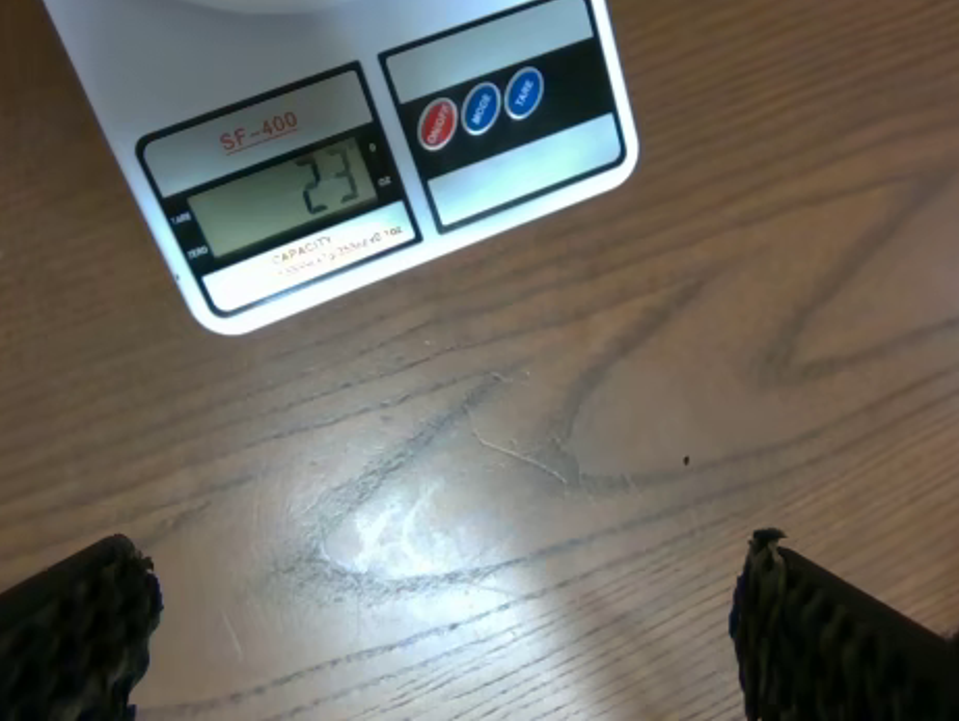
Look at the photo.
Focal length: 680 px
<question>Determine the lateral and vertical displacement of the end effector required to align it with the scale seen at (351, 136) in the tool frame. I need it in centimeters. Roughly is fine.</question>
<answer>left 3 cm; up 4 cm</answer>
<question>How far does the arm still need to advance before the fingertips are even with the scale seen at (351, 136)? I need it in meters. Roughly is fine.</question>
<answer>0.13 m</answer>
